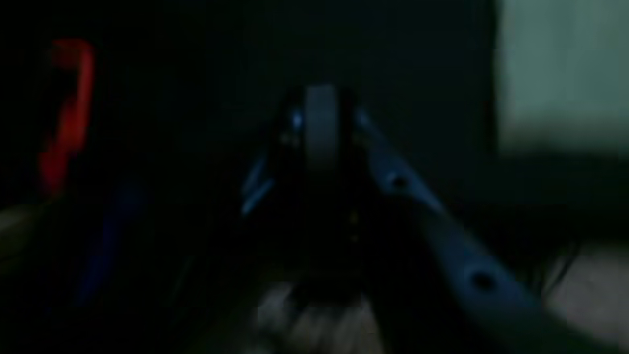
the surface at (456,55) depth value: 24 cm
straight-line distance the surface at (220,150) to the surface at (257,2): 9 cm
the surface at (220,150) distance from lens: 24 cm
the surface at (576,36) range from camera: 23 cm
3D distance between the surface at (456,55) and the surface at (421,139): 5 cm
